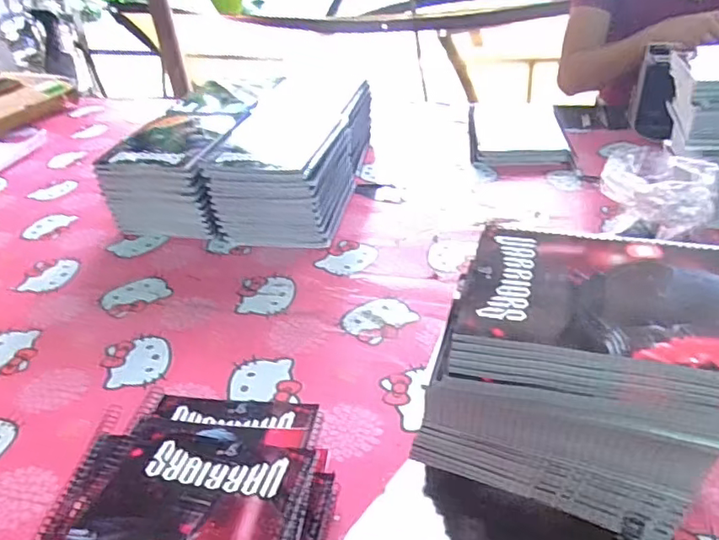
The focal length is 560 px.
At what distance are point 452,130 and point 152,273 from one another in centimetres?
67.1

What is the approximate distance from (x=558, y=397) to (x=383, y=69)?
161.1 centimetres

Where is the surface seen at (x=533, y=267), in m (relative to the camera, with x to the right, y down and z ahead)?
(0.134, -0.002, 0.431)

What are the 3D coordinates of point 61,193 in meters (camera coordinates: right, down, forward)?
(-0.526, -0.135, 1.015)

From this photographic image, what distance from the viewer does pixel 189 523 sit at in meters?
0.396

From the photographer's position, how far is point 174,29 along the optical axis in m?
1.611

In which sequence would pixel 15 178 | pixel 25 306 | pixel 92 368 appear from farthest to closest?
pixel 15 178
pixel 25 306
pixel 92 368

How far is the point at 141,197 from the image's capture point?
2.763ft

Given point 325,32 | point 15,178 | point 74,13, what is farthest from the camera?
point 74,13

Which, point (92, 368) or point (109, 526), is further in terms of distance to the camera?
point (92, 368)

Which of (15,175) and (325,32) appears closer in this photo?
(15,175)

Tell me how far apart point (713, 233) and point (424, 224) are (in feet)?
1.292

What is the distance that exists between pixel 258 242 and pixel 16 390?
344 millimetres

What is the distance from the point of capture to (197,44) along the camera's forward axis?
5.452 ft

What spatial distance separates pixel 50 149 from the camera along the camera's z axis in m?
1.192

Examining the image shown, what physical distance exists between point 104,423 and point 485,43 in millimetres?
1589

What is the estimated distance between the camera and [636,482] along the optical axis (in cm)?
39.5

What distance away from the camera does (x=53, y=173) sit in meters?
1.096

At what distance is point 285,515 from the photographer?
39.1cm

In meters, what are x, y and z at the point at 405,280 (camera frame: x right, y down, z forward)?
(0.059, 0.013, 0.719)

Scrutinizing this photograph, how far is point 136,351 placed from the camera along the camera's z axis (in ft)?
2.129

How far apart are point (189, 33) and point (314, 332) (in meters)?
1.318

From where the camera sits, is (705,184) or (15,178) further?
(15,178)
